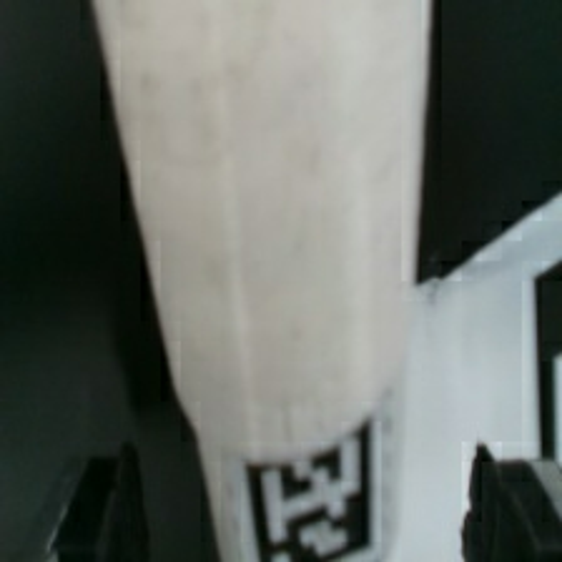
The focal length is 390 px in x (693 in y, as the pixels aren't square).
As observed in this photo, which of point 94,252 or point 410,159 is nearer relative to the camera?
point 410,159

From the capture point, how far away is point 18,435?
0.094 m

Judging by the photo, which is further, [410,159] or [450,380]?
[450,380]

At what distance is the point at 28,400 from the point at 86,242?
2.7cm

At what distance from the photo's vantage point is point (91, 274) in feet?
0.286

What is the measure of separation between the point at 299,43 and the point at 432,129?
62mm

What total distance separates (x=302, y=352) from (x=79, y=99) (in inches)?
2.27

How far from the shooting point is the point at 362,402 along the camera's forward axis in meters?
0.056

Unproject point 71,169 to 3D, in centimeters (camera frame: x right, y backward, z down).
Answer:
(-4.4, -8.2, -1.2)

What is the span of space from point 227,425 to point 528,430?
4.07 inches

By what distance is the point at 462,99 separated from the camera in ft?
0.294

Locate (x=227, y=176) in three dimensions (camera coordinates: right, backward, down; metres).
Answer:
(-0.006, -0.041, -0.006)

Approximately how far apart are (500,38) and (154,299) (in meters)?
0.084

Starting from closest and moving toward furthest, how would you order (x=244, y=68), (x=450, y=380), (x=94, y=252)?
(x=244, y=68) → (x=94, y=252) → (x=450, y=380)

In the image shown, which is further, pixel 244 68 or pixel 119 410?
pixel 119 410

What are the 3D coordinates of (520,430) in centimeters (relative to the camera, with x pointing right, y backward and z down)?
(6.8, -11.5, 2.5)

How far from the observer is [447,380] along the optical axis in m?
0.107

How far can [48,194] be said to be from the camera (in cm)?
8.2

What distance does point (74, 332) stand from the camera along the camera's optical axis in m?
0.090

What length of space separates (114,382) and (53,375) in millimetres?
13

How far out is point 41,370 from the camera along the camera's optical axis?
0.091m

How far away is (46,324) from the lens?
88 millimetres

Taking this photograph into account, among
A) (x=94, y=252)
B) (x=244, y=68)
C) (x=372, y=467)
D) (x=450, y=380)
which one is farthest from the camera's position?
(x=450, y=380)
